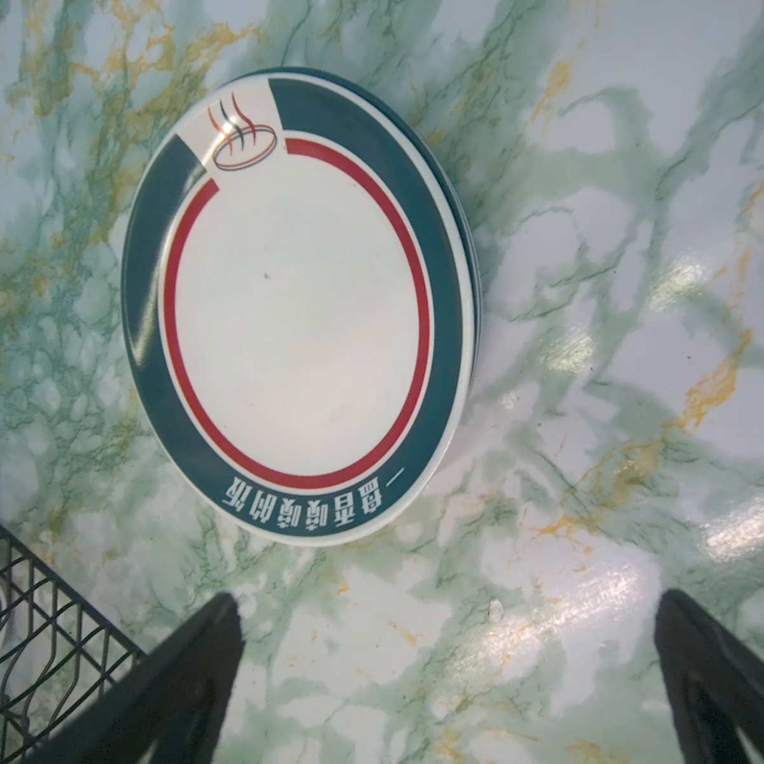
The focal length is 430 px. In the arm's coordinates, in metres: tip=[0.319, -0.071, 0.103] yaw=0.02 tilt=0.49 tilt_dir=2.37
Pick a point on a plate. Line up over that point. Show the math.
Plate: pixel (299, 266)
Going straight down, the gripper lands at: (518, 470)
Gap right in the picture ≈ -0.098 m
Gap up in the picture ≈ 0.082 m
Picture right, in the arm's axes = (cos(yaw), sin(yaw)) = (cos(0.02), sin(0.02)) = (1.000, 0.020)
Picture up, in the arm's axes = (-sin(yaw), cos(yaw)) = (-0.020, 1.000)
Move = gap right × picture right + gap up × picture up = -0.098 × (1.000, 0.020) + 0.082 × (-0.020, 1.000) = (-0.100, 0.080) m
Target = tip + move = (0.319, -0.071) + (-0.100, 0.080) = (0.219, 0.009) m
Length of the move = √((-0.100)² + 0.080²) = 0.128 m
Already lined up (within 0.02 m)? 0.128 ≥ 0.02, so no
